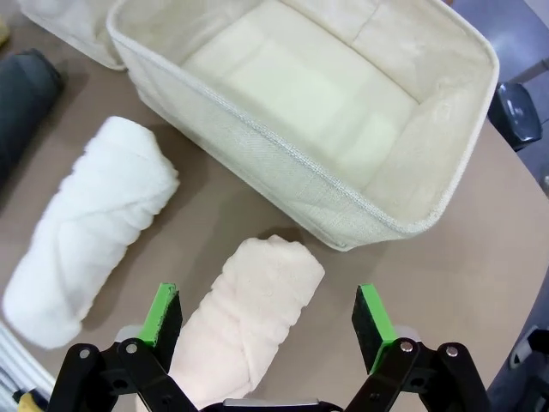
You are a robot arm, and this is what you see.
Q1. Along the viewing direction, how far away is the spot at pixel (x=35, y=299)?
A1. 19.0 cm

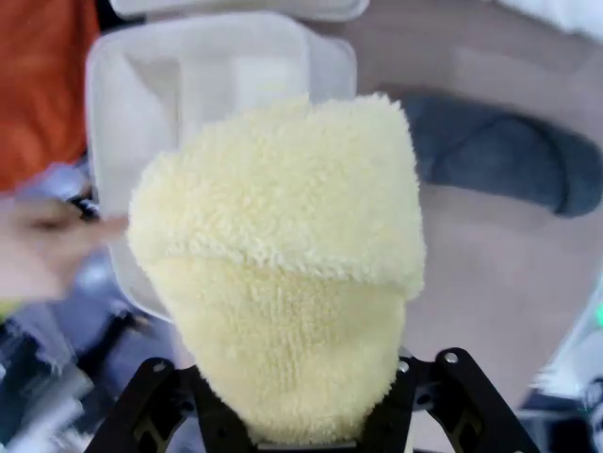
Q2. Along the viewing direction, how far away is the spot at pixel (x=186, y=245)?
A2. 7.3 cm

